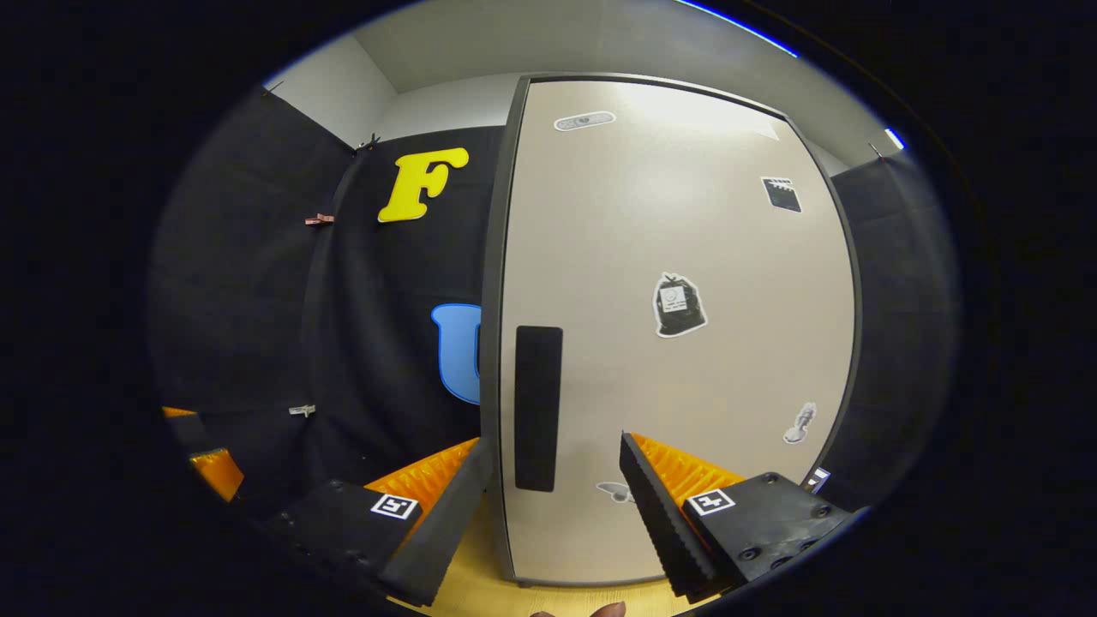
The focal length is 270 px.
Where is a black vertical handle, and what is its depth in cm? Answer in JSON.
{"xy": [538, 407], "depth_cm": 18.8}
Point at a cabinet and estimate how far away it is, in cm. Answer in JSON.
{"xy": [668, 257], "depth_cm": 18.1}
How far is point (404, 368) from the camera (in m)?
0.642
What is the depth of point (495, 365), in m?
0.192
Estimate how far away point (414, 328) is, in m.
0.638
